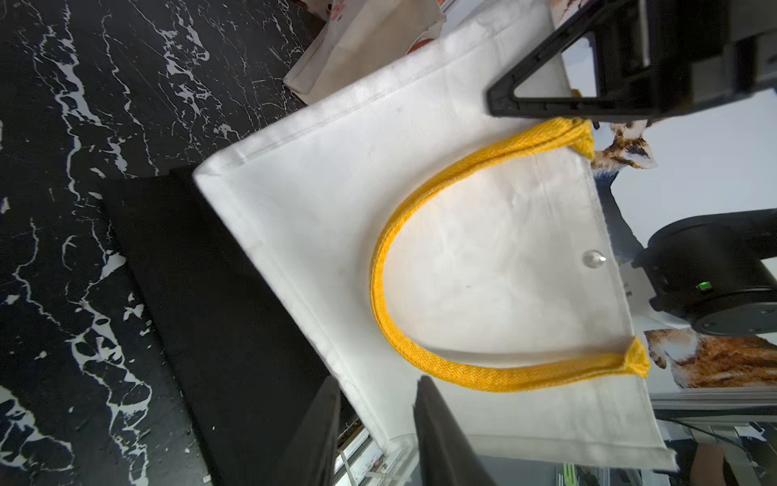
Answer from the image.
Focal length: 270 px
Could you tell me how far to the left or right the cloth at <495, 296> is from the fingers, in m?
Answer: 0.084 m to the right
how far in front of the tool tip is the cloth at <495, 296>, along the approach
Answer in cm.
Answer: Around 9.5 cm
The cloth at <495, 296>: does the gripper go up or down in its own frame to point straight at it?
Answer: Down
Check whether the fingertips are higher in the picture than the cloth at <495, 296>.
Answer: No
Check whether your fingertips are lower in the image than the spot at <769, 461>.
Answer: No
